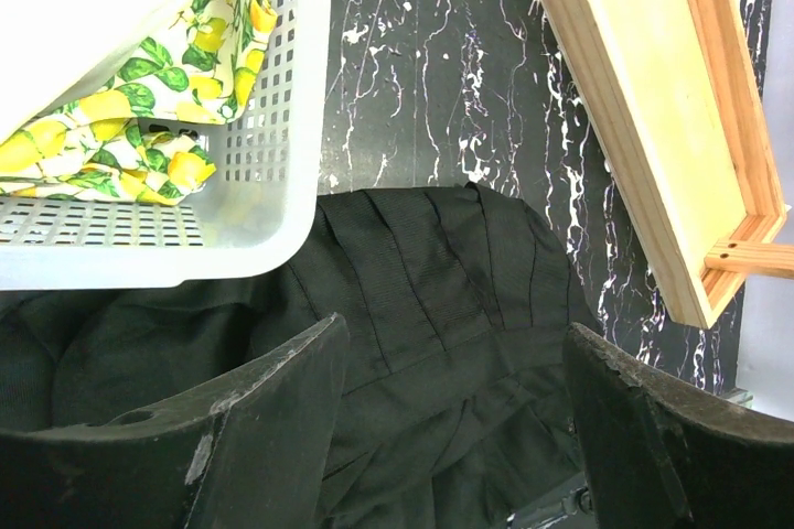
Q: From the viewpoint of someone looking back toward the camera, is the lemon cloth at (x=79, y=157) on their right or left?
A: Right.
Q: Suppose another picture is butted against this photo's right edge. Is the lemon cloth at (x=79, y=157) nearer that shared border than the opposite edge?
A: No.
